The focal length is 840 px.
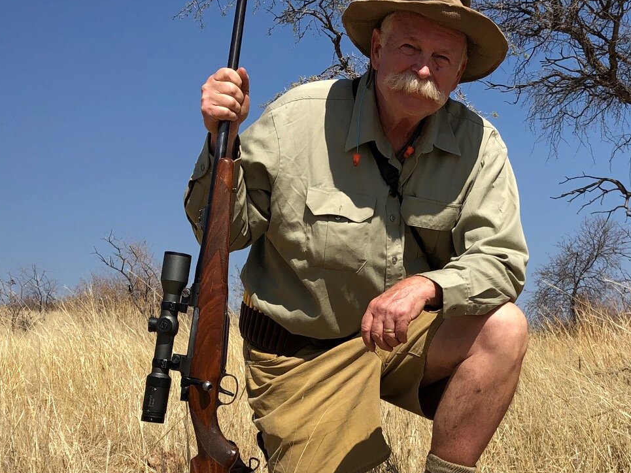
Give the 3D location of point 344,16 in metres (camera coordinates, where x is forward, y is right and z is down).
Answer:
(4.42, 0.16, -1.11)

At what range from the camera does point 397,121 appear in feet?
13.7

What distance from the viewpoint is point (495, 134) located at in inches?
176

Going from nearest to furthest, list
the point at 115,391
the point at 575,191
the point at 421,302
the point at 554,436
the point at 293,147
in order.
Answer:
1. the point at 421,302
2. the point at 293,147
3. the point at 554,436
4. the point at 115,391
5. the point at 575,191

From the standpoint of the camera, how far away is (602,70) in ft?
54.2

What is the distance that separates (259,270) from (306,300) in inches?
13.6

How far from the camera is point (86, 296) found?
1649 cm

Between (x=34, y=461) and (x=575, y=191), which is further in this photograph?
(x=575, y=191)

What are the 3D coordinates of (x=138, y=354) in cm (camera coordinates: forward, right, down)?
(837, -172, 117)

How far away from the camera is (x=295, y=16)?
15554 millimetres

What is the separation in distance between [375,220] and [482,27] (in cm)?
105

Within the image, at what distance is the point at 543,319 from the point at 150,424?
339 inches

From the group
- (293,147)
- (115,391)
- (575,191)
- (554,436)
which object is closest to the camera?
(293,147)

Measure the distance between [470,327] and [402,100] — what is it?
112 cm

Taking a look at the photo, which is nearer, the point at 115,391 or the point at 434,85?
the point at 434,85

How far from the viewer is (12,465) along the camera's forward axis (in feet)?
15.7

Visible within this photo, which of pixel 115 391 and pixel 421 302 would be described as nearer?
pixel 421 302

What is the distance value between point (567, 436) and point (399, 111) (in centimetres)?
235

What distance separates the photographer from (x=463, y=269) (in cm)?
381

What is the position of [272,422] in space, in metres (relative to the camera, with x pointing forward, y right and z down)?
(4.09, -0.21, 0.92)

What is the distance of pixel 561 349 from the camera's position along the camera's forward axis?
8.96 meters

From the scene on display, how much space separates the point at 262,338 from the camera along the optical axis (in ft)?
14.4

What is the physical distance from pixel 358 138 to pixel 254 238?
2.39 feet
